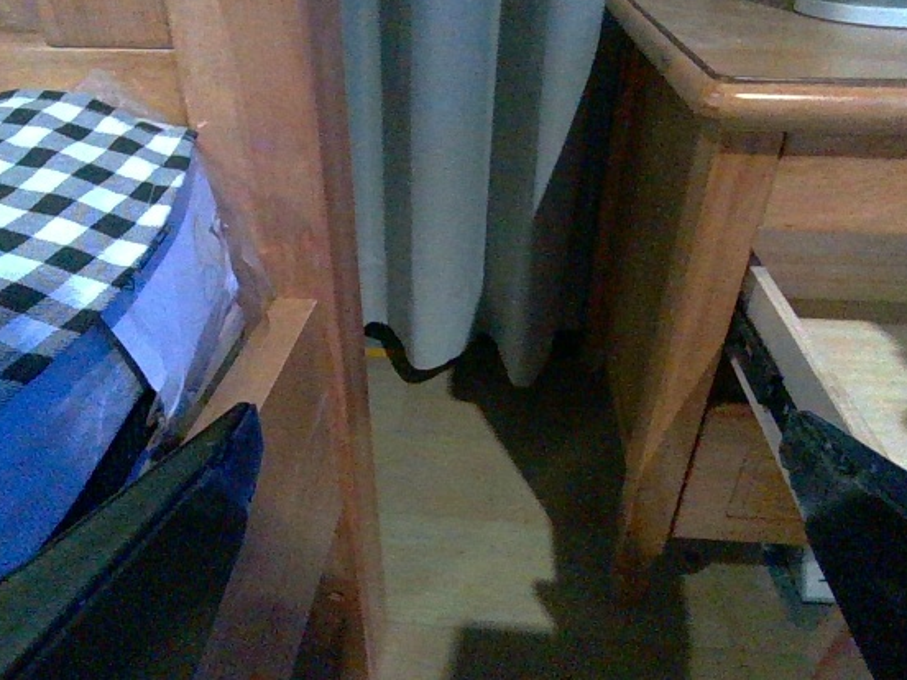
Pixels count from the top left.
The drawer near (893, 372) is on the left or the right of the end effector?

right

What is the projected distance from the fingertips to the checked cloth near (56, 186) along the approach direction, in mm? Number only.

151

How far must I push the gripper forward so the fingertips line up with the drawer near (893, 372), in mm? Number only.

244

Lateral offset, tool tip to the checked cloth, in mm? Number only. Count right as positive.

-157

